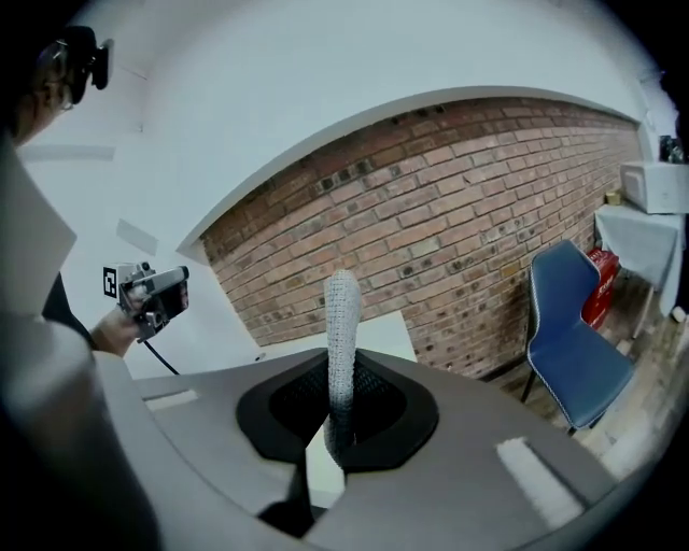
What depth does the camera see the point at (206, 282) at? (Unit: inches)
26.8

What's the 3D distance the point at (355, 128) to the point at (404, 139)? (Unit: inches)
7.0

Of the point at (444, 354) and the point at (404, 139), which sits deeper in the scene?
point at (444, 354)

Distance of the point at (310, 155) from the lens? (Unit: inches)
20.3

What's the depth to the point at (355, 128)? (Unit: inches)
16.5

